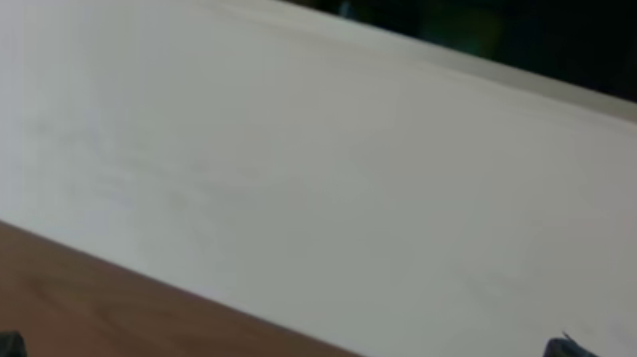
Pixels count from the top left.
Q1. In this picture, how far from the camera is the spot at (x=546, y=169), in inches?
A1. The spot at (x=546, y=169) is at a depth of 22.9 in.

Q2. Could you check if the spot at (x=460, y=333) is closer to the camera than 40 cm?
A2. nope

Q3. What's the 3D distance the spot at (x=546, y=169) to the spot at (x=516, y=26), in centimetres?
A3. Going straight from the spot at (x=546, y=169) to the spot at (x=516, y=26) covers 18.1 cm.

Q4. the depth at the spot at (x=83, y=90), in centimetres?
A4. Along the camera's viewing axis, the spot at (x=83, y=90) is 63.3 cm out.

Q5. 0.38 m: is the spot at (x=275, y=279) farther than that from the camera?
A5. yep

